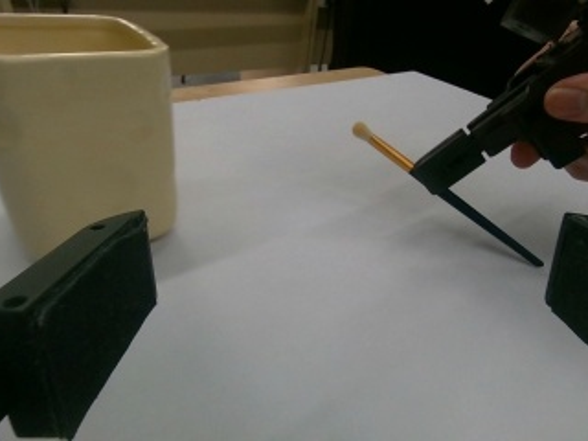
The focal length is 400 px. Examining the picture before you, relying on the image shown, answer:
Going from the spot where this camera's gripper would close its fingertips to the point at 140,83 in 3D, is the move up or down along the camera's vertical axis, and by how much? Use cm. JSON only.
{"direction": "up", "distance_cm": 6.5}

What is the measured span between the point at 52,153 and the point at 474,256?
25.3 centimetres

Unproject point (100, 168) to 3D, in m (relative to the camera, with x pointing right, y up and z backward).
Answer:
(-0.093, 0.025, -0.195)

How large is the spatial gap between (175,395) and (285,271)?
0.094 metres

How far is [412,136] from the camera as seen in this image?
425 millimetres

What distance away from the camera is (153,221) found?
233mm

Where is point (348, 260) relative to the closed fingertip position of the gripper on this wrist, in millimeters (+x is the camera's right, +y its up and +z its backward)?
(20, -23, -140)

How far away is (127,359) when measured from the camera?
0.181m

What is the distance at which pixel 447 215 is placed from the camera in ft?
1.006

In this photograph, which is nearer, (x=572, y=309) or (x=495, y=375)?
(x=572, y=309)

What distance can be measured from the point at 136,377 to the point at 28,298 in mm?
132

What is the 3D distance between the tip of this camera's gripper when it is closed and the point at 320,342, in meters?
0.105

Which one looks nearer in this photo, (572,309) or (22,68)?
(572,309)

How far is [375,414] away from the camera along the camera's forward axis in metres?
0.170

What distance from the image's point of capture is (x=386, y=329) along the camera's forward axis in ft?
0.684

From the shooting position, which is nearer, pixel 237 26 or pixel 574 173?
pixel 574 173

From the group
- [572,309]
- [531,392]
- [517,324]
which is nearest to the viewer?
[572,309]

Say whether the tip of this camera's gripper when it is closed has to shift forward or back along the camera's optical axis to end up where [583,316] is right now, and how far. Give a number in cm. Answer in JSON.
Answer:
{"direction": "back", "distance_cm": 2.9}

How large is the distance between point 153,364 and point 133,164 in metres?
0.098

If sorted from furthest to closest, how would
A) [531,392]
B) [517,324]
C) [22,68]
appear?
1. [517,324]
2. [531,392]
3. [22,68]

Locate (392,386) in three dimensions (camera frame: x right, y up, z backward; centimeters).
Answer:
(4.5, -7.7, -18.2)

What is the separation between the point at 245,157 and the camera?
0.352 m

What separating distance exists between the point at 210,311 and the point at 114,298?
135mm

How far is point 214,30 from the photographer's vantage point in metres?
1.619

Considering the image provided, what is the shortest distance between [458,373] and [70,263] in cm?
18.3

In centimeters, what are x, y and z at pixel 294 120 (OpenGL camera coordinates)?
(0.1, 10.8, -43.2)

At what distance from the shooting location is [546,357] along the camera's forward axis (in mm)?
204
